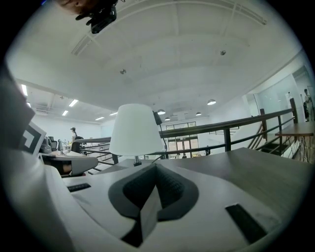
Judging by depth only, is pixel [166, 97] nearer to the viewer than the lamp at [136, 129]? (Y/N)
N

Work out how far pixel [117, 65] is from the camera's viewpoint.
It's 2.03 m away.

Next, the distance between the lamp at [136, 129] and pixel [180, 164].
Close to 0.47 m.

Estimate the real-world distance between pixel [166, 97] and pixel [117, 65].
My estimate is 3.34 m.

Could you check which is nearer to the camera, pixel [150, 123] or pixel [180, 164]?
Pixel [150, 123] is nearer the lens.

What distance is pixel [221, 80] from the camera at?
The camera is 2.89 m from pixel [221, 80].

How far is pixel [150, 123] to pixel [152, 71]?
About 3.28 m apart.

